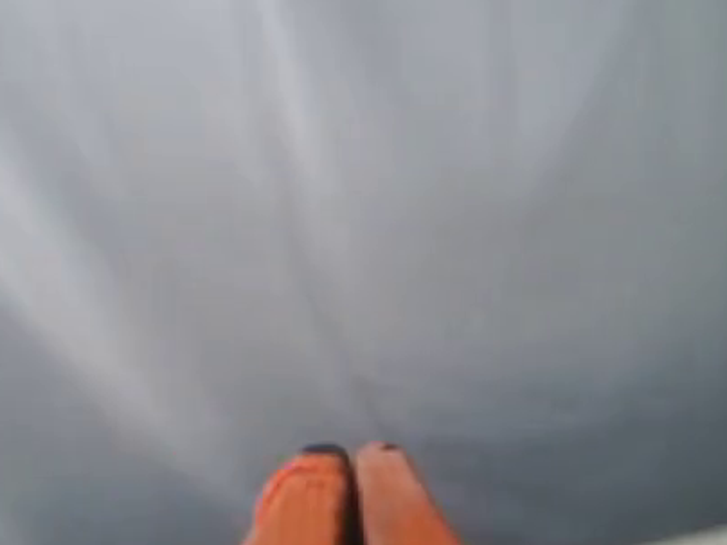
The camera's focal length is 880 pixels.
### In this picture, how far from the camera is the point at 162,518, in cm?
~71.7 cm

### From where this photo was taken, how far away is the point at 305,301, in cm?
~65.7 cm

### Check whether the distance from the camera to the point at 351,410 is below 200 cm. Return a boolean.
true

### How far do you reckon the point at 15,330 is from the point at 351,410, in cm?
~26.0 cm

